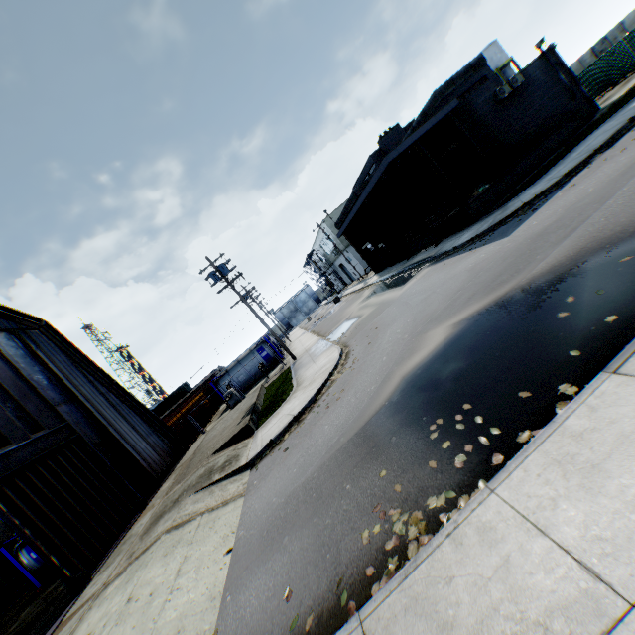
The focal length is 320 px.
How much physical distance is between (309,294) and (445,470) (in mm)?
75897

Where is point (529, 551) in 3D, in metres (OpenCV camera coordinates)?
(1.76, 1.94, 2.63)

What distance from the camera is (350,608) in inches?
142

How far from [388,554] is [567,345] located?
3.80m

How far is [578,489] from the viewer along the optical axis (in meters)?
2.75

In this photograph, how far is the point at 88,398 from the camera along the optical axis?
54.3 ft

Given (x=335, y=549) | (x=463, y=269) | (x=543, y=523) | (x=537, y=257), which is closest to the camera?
(x=543, y=523)

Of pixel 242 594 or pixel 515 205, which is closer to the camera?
pixel 242 594

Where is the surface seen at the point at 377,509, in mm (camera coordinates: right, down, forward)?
(873, 2792, 4617)

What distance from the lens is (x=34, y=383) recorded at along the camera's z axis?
46.8 feet

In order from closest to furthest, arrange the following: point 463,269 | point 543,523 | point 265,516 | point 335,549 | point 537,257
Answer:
point 543,523 < point 335,549 < point 265,516 < point 537,257 < point 463,269

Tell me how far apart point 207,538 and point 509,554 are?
7.20m

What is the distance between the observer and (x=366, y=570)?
12.7 feet

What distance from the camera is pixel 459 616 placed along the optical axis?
2598 millimetres

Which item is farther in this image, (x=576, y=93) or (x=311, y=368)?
(x=576, y=93)

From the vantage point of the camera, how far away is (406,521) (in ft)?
13.4

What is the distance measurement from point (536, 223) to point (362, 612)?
11.6 metres

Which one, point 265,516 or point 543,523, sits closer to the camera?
point 543,523

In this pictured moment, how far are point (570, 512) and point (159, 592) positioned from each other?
756 cm

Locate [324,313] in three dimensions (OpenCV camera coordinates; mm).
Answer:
(1071, -642, 45688)

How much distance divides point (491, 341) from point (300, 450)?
557 centimetres

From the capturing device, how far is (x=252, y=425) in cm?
1382

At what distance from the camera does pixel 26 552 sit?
52.0ft
